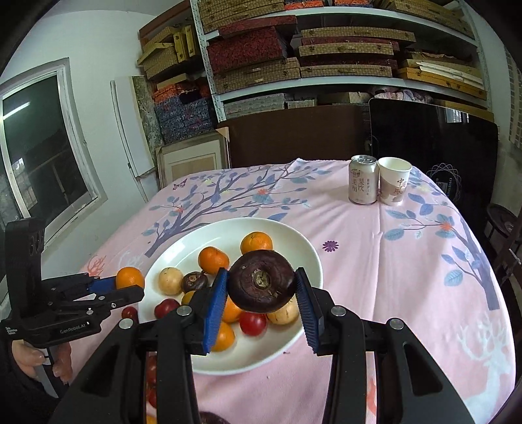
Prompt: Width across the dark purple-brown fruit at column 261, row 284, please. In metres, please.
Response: About 0.037 m across.

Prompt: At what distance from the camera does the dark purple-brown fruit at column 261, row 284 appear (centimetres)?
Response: About 10.4 cm from the camera.

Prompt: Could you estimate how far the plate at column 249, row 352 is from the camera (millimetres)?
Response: It's roughly 180 mm from the lens.

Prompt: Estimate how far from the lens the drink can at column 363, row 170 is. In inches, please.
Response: It's about 13.4 in away.

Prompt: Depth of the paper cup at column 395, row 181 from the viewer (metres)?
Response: About 0.315 m from the camera.

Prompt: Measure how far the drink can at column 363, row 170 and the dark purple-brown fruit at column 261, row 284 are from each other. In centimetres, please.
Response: My estimate is 33.2 cm.

